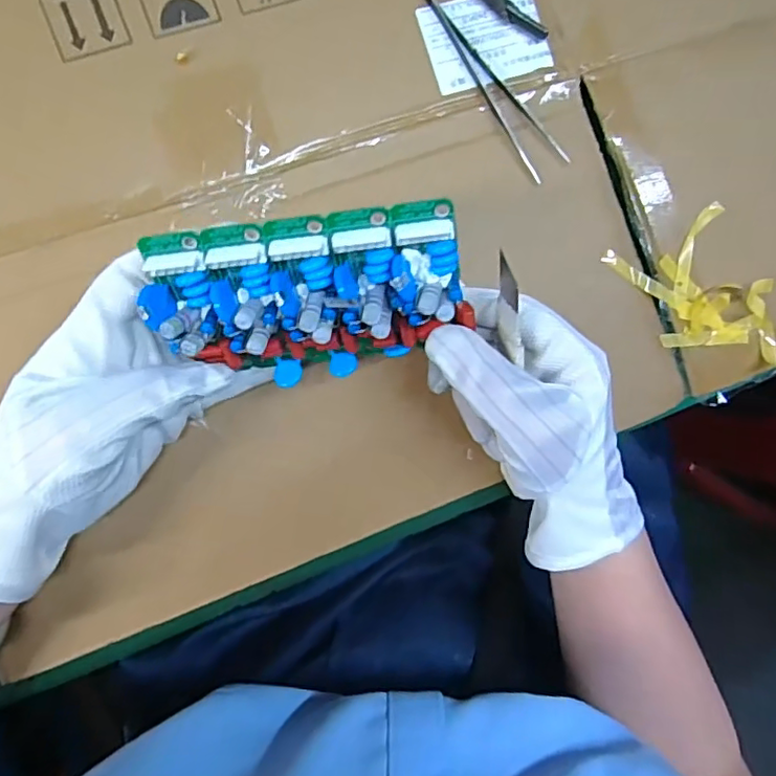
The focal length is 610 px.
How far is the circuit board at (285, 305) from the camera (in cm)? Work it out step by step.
Opposite edges: (140, 318), (460, 280)
Actual size ≈ 13.8 cm
Apparent size = √((460 − 140)² + (318 − 280)²) = 322 px
Distance from the camera = focal length × actual size / apparent size = 610 × 13.8 / 322 = 26.1 cm
